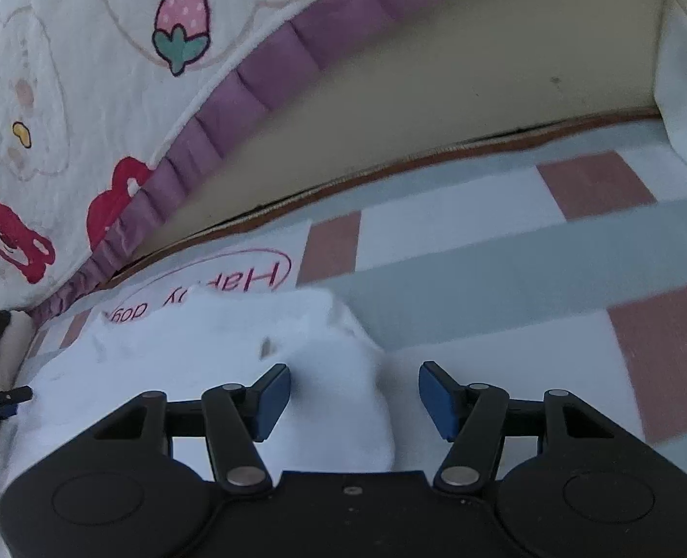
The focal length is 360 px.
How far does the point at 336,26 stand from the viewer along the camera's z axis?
204mm

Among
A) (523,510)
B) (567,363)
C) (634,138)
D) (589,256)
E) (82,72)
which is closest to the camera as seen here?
(523,510)

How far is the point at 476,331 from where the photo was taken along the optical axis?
165 millimetres

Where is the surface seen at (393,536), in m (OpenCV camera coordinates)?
(0.007, 0.037, 0.042)

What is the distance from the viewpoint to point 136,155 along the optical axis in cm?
30.9

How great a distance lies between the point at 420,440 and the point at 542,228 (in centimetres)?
13.9

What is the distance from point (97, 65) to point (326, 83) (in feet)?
0.743

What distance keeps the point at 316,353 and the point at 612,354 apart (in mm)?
133

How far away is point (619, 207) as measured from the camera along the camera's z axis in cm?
16.9

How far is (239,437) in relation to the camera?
0.069m

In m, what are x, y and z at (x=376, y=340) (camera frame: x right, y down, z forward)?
(0.017, 0.032, 0.188)

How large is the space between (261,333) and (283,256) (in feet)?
0.334

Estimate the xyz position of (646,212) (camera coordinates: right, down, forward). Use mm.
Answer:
(180, -41, 157)

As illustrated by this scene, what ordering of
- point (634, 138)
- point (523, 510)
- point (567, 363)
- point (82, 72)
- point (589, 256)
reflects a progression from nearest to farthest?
point (523, 510), point (567, 363), point (589, 256), point (634, 138), point (82, 72)

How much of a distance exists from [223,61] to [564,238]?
271 millimetres

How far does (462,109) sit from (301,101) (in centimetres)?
12.9

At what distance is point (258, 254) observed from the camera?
0.301 m

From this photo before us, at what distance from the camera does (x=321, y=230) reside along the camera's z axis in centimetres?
28.3

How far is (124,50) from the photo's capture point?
22.9cm

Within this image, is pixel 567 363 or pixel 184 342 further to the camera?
pixel 184 342

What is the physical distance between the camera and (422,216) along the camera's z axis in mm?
241

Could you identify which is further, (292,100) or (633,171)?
(292,100)

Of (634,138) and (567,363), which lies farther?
(634,138)
